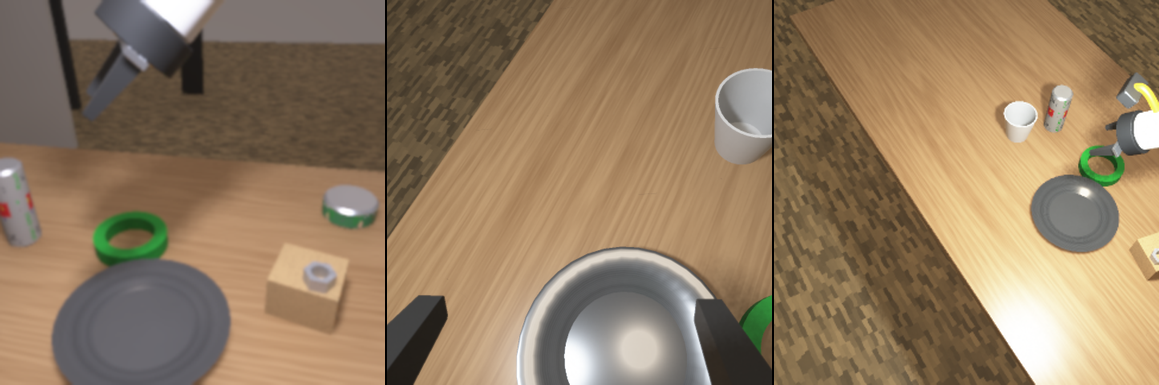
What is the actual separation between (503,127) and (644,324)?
30.8cm

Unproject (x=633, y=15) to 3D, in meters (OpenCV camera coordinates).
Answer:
(0.081, -0.265, 0.539)

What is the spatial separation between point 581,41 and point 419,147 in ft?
3.277

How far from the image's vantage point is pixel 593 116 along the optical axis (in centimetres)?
48.0

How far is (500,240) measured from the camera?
434 mm

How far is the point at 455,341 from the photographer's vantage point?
39.7 centimetres

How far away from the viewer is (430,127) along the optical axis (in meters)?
1.378

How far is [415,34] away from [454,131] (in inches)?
22.09

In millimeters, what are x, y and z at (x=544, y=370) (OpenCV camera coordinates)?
(-35, 175, 360)

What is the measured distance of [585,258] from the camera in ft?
1.279

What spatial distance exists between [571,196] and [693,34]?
0.296m

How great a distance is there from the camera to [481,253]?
431mm

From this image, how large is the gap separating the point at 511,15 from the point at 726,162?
140.1 cm

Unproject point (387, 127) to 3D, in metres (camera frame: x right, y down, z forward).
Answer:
(-0.710, -0.244, 1.410)

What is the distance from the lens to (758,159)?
418mm

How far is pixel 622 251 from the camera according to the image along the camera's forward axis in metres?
0.386

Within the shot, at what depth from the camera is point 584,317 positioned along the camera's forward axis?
0.379 metres
